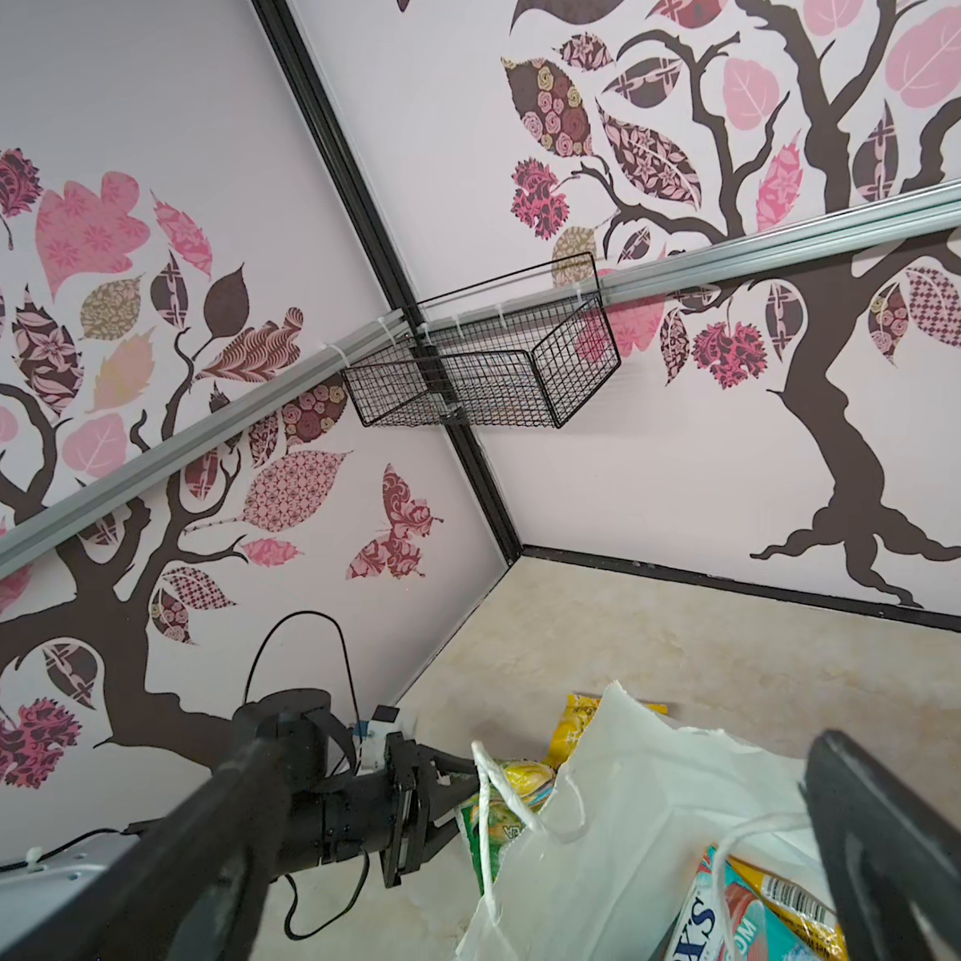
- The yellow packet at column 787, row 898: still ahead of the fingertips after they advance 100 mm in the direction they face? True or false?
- true
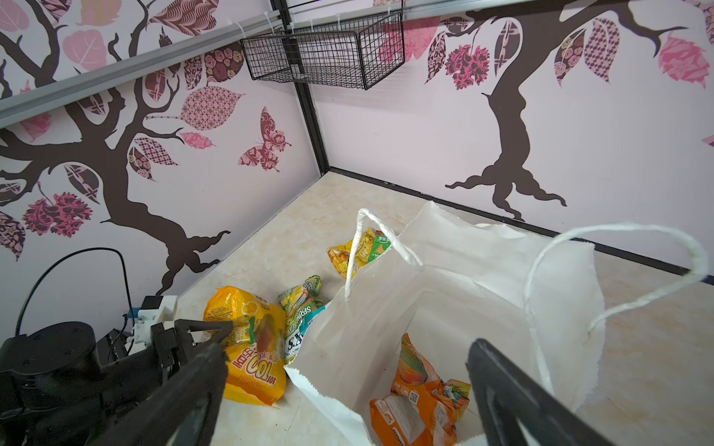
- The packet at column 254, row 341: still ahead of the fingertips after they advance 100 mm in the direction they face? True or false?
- true
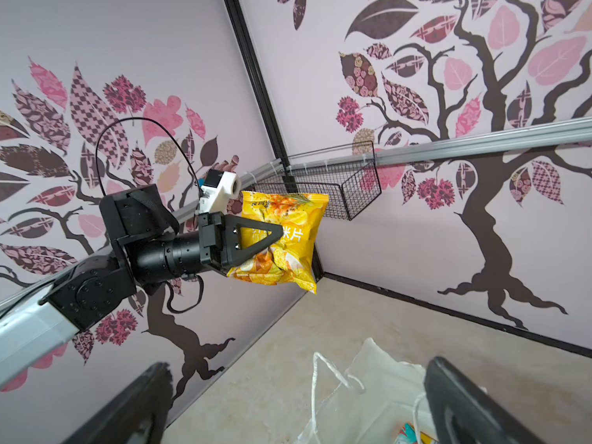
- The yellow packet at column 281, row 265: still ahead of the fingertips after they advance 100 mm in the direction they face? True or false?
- true
